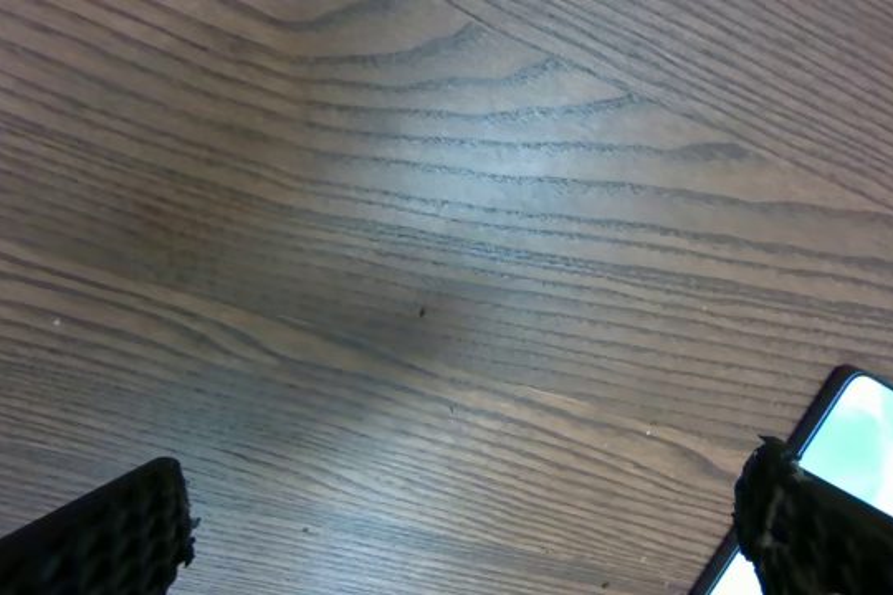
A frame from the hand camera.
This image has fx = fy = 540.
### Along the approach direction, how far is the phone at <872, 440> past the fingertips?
It's 4.6 in.

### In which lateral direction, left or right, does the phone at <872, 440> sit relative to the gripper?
From what I can see, right.

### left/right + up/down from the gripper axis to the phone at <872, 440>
The gripper should go 7.5 in to the right and 3.6 in down.

